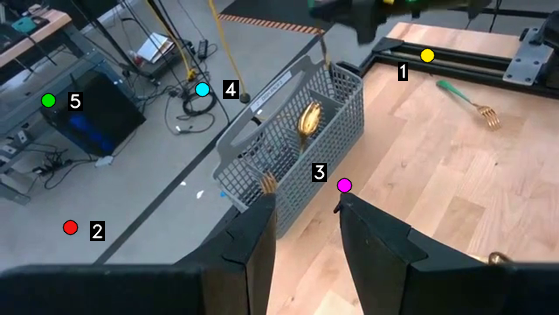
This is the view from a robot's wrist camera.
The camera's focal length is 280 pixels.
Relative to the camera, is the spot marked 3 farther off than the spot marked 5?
No.
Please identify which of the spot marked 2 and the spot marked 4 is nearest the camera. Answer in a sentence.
It looks like the spot marked 2 is nearer.
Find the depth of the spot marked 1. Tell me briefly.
Roughly 0.69 m from the viewpoint.
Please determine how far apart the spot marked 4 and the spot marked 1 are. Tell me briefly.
approx 1.99 m
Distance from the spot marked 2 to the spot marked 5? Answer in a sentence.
The distance is about 0.88 m.
